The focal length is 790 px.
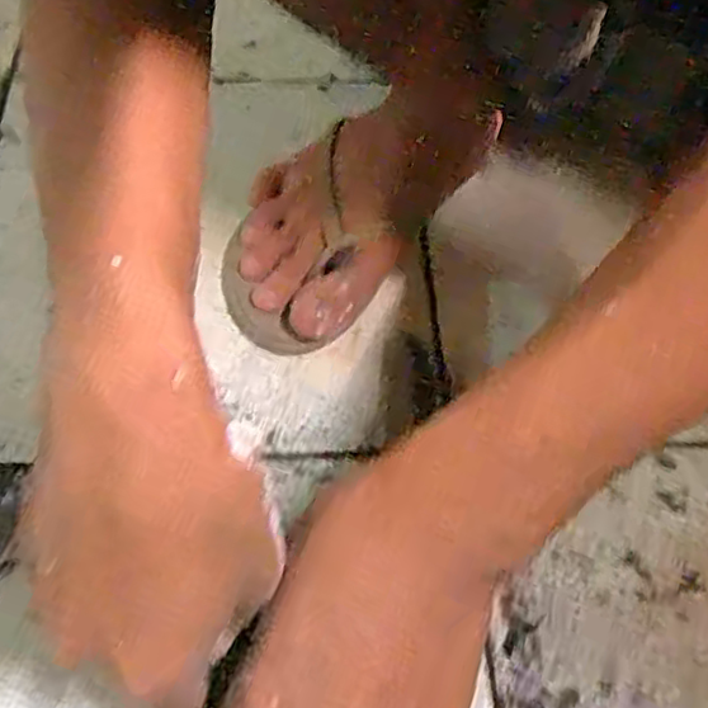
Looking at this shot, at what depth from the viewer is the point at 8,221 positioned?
51.7 cm

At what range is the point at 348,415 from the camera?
1.595 ft

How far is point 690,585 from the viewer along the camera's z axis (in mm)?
460

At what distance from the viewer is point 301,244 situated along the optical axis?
1.634 ft

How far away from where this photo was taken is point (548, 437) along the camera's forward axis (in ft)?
0.945

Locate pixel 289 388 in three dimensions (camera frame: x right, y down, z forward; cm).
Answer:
(-3.8, 1.3, 48.6)

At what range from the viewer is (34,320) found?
1.600ft

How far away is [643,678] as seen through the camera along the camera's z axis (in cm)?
43.8

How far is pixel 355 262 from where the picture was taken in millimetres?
484

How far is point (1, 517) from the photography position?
442 millimetres
